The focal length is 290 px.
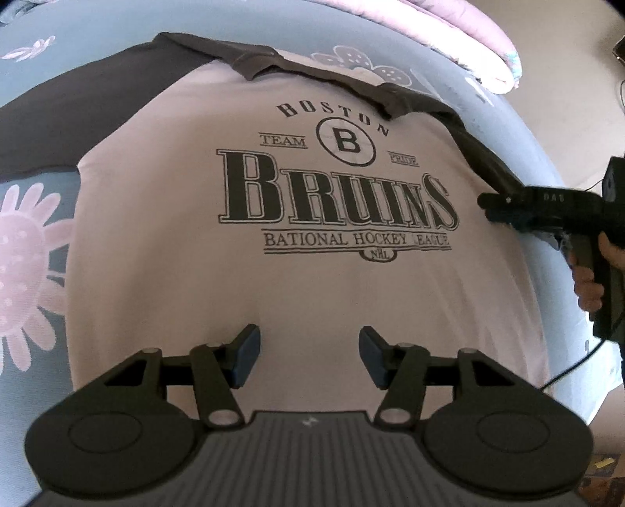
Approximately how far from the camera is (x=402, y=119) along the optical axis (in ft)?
1.027

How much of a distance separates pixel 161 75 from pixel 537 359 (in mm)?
484

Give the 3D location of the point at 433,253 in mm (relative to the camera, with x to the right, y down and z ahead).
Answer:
(107, -8, 236)

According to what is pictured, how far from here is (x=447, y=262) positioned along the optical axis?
0.238 meters

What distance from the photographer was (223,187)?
18.8 cm

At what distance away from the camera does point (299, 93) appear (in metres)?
0.258

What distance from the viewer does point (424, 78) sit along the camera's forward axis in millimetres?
433

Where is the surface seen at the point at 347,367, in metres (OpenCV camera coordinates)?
(0.024, 0.065, 0.171)

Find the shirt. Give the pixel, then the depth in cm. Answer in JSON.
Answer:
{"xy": [296, 281], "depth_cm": 18.1}

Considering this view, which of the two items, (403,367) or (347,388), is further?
(347,388)

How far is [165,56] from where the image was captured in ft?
0.704

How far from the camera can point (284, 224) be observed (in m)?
0.194

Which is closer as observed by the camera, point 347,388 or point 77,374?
point 77,374

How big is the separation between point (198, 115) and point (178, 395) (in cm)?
20.4

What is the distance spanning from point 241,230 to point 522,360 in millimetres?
291

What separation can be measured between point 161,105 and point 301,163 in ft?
0.427

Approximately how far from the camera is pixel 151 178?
0.169 metres

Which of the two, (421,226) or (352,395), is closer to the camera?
(352,395)
